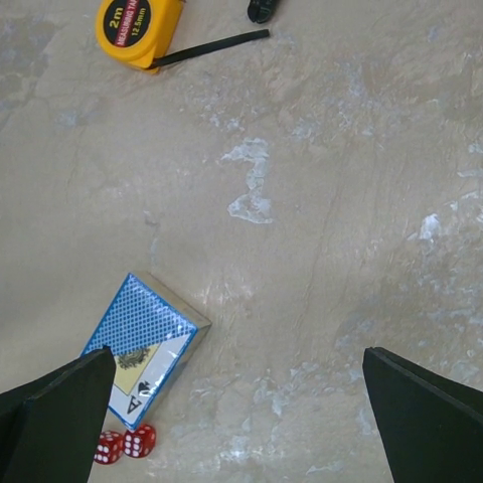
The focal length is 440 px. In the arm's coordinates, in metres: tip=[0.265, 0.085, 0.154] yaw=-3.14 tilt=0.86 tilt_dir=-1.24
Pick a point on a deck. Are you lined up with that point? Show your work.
Deck: pixel (147, 337)
Where the gripper would land if lowered vertically: (319, 316)
Offset right in the image ~ -0.113 m
Offset up in the image ~ -0.015 m
Image right, in the arm's axes = (cos(yaw), sin(yaw)) = (cos(-3.14), sin(-3.14)) = (-1.000, -0.002)
Image up, in the arm's axes = (-sin(yaw), cos(yaw)) = (0.002, -1.000)
Move = offset right * image right + offset up * image up = -0.113 * (-1.000, -0.002) + (-0.015) * (0.002, -1.000) = (0.113, 0.015) m
Goal = tip + move = (0.265, 0.085) + (0.113, 0.015) = (0.378, 0.100) m
Distance to move = sqrt(0.113**2 + 0.015**2) = 0.114 m
Lined up (within 0.02 m)? 0.114 >= 0.02, so no
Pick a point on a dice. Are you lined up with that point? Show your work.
Dice: pixel (125, 443)
Where the gripper would land if lowered vertically: (319, 316)
Offset right in the image ~ -0.135 m
Offset up in the image ~ -0.091 m
Image right, in the arm's axes = (cos(yaw), sin(yaw)) = (cos(-3.14), sin(-3.14)) = (-1.000, -0.002)
Image up, in the arm's axes = (-sin(yaw), cos(yaw)) = (0.002, -1.000)
Move = offset right * image right + offset up * image up = -0.135 * (-1.000, -0.002) + (-0.091) * (0.002, -1.000) = (0.135, 0.091) m
Goal = tip + move = (0.265, 0.085) + (0.135, 0.091) = (0.400, 0.176) m
Distance to move = sqrt(0.135**2 + 0.091**2) = 0.163 m
Lined up (within 0.02 m)? 0.163 >= 0.02, so no
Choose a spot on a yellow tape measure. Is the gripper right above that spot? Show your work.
Yellow tape measure: pixel (136, 26)
Where the gripper would land if lowered vertically: (319, 316)
Offset right in the image ~ -0.119 m
Offset up in the image ~ 0.202 m
Image right, in the arm's axes = (cos(yaw), sin(yaw)) = (cos(-3.14), sin(-3.14)) = (-1.000, -0.002)
Image up, in the arm's axes = (-sin(yaw), cos(yaw)) = (0.002, -1.000)
Move = offset right * image right + offset up * image up = -0.119 * (-1.000, -0.002) + 0.202 * (0.002, -1.000) = (0.119, -0.202) m
Goal = tip + move = (0.265, 0.085) + (0.119, -0.202) = (0.384, -0.117) m
Distance to move = sqrt(0.119**2 + (-0.202)**2) = 0.234 m
Lined up (within 0.02 m)? 0.234 >= 0.02, so no
